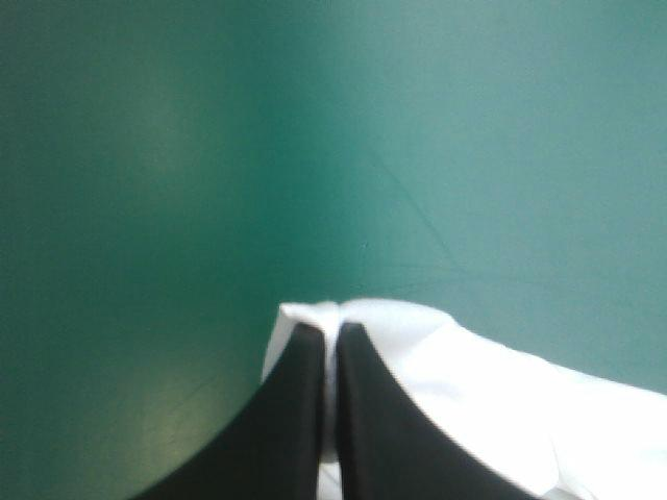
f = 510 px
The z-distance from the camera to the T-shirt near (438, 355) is two hundred forty-six millimetres.
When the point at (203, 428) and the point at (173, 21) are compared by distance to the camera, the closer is the point at (203, 428).
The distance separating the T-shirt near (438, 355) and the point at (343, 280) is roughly sixty millimetres.
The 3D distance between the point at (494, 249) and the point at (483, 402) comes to seventy-five millimetres.
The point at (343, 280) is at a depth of two hundred seventy millimetres.
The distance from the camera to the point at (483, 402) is two hundred thirty-seven millimetres.
